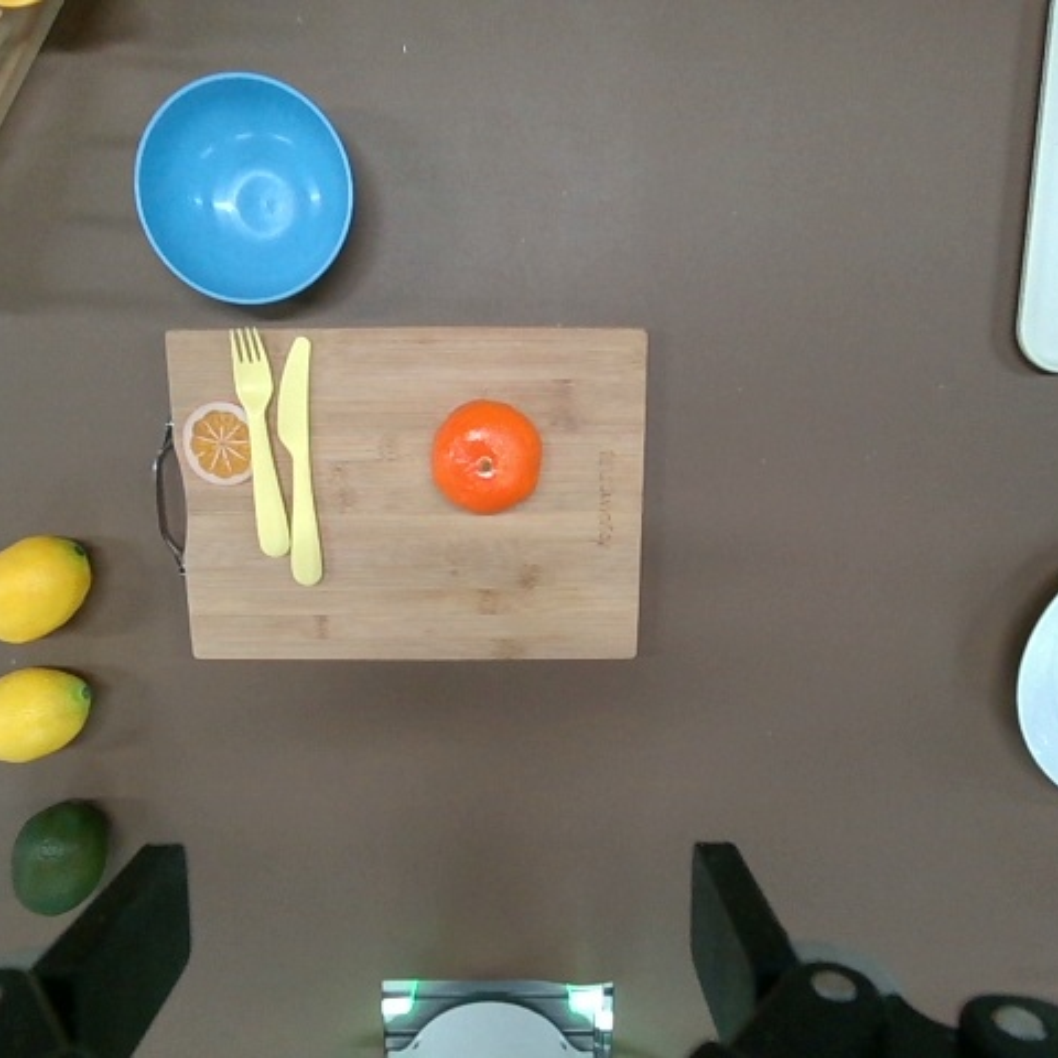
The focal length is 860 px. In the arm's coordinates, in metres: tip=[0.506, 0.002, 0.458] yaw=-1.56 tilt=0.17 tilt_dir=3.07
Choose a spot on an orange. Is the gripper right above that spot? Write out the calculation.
Orange: pixel (486, 450)
Going straight down, the gripper lands at: (488, 477)
Offset right in the image ≈ -0.001 m
Offset up in the image ≈ 0.017 m
Image right, in the arm's axes = (cos(yaw), sin(yaw)) = (cos(-1.56), sin(-1.56)) = (0.011, -1.000)
Image up, in the arm's axes = (-sin(yaw), cos(yaw)) = (1.000, 0.011)
Move = offset right · image right + offset up · image up = -0.001 · (0.011, -1.000) + 0.017 · (1.000, 0.011) = (0.017, 0.001) m
New position = tip + move = (0.506, 0.002) + (0.017, 0.001) = (0.523, 0.003) m
Distance to move = √(0.017² + 0.001²) = 0.017 m
Lined up (within 0.02 m)? 0.017 < 0.02, so yes
